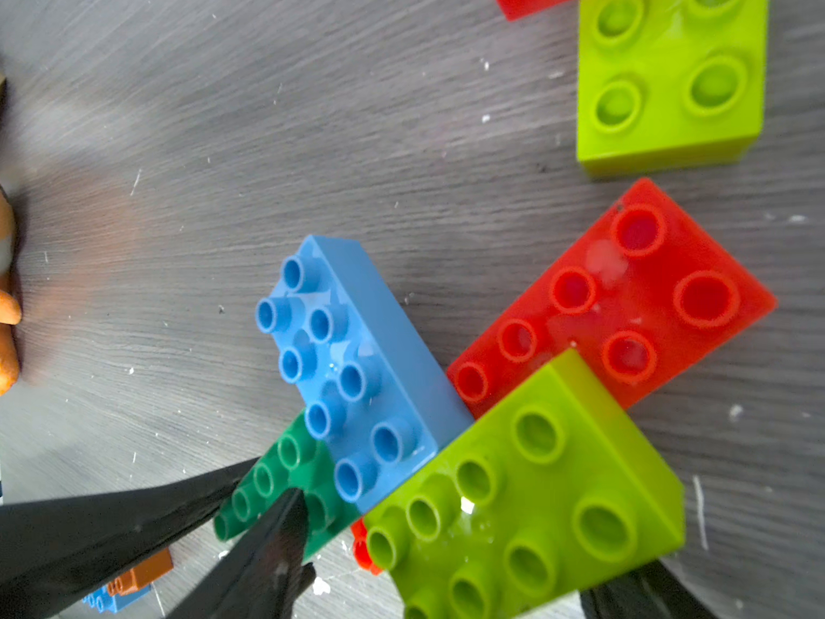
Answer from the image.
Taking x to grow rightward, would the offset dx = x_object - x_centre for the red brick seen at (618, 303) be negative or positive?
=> Positive.
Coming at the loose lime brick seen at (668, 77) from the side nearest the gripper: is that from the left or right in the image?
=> Left.
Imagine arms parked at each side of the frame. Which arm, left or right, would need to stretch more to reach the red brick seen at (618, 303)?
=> Left.
